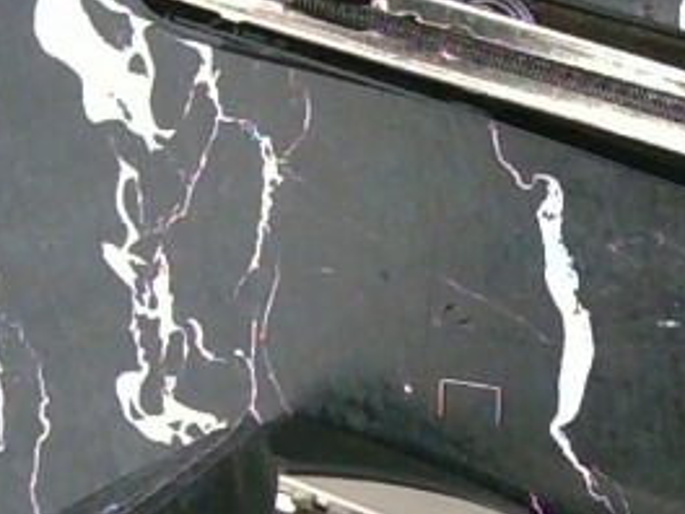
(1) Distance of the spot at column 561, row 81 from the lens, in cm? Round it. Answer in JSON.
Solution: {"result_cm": 20}
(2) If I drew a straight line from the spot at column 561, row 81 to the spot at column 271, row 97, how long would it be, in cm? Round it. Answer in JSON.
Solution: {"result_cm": 6}
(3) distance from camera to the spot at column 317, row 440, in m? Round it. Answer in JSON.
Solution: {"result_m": 0.23}
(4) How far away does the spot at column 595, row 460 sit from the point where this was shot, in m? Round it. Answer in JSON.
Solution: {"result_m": 0.21}
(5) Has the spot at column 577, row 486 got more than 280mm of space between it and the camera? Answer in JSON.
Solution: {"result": false}
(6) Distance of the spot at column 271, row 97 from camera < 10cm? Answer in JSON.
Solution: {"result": false}
